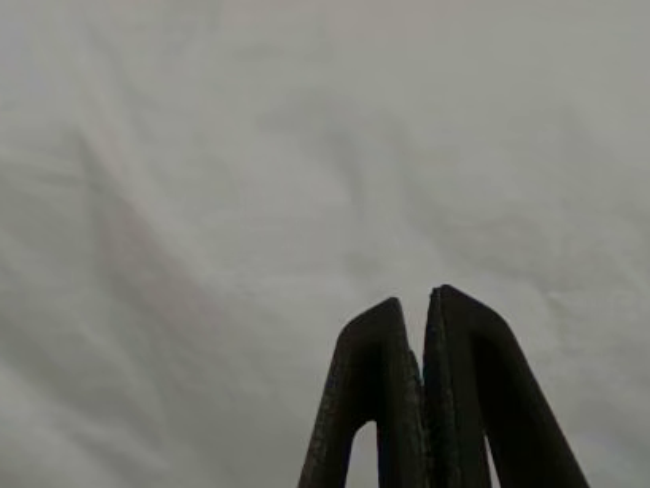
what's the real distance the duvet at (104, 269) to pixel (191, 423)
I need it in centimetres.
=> 7.4
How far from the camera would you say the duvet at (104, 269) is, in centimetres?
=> 43.0
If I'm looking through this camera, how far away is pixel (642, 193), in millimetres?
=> 436
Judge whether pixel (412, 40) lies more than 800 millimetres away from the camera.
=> No.
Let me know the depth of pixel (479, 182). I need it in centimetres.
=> 43.8
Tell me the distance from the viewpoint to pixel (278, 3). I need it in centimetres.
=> 48.0
